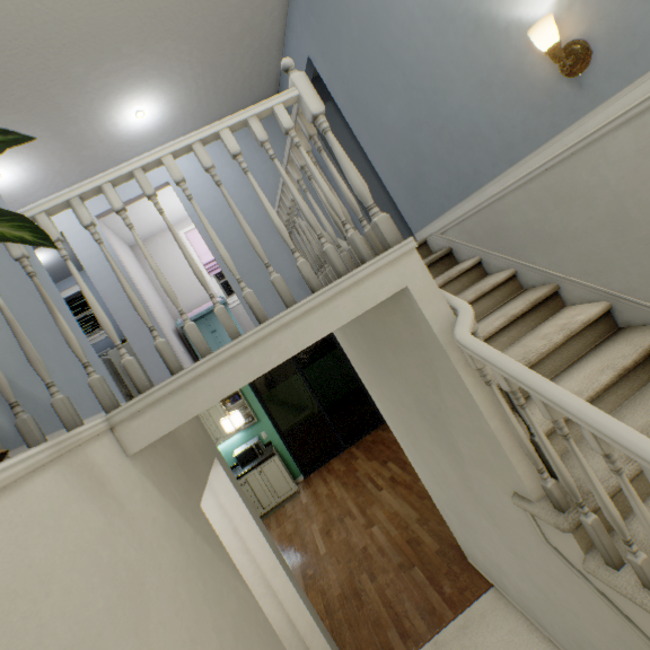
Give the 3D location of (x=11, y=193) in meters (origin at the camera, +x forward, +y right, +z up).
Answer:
(3.46, -3.14, 1.32)

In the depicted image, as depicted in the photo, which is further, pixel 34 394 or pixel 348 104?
pixel 348 104

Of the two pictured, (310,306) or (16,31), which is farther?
(16,31)

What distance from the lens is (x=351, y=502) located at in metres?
5.22

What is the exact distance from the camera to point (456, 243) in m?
3.06

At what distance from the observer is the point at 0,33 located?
2.20 m

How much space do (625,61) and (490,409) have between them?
1.55 m

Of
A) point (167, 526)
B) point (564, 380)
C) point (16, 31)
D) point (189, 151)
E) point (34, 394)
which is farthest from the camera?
point (16, 31)

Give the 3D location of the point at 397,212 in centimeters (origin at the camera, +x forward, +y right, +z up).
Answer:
(465, 92, 144)

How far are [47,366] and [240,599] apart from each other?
159cm

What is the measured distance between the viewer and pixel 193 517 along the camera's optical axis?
60.5 inches

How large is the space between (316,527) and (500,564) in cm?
313

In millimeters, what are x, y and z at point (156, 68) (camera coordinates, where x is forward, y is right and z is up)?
(3092, -1498, 2274)

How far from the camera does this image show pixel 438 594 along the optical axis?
125 inches

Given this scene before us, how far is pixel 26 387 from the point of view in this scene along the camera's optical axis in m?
1.70

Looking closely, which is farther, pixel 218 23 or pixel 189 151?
pixel 218 23

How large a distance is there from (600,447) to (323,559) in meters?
4.20

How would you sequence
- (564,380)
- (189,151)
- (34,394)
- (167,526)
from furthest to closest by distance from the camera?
1. (564,380)
2. (34,394)
3. (189,151)
4. (167,526)

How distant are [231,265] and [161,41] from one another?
2.74 meters

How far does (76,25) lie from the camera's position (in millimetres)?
2407

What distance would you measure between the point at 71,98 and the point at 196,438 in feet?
9.79

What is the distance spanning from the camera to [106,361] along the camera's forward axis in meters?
5.26

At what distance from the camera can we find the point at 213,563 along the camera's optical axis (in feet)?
4.84
